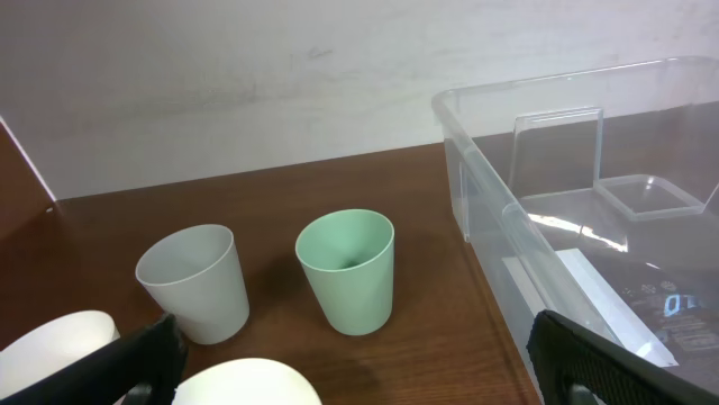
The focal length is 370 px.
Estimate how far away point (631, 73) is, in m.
0.37
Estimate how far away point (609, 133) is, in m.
0.40
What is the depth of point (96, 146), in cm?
61.3
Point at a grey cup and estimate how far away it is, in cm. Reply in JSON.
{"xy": [197, 281], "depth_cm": 27.0}
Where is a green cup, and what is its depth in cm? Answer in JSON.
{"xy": [348, 270], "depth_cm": 25.0}
